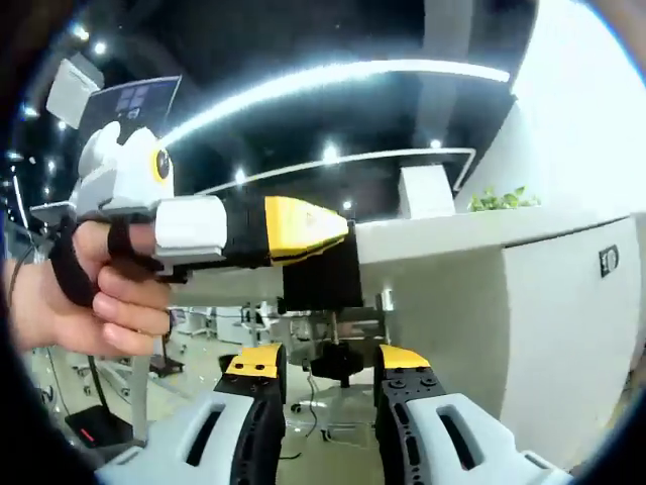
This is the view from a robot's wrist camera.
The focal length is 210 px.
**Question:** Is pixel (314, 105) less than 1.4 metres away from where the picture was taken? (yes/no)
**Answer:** no

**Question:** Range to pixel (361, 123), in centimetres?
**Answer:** Looks like 265.7 centimetres.

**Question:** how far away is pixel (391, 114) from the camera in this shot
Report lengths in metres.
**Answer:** Around 2.479 metres.

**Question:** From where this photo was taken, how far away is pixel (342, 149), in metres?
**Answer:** About 3.142 metres.

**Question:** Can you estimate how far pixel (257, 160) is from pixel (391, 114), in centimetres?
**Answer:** Best guess: 218.7 centimetres.

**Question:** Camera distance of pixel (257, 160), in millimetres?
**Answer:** Depth: 3167 millimetres.

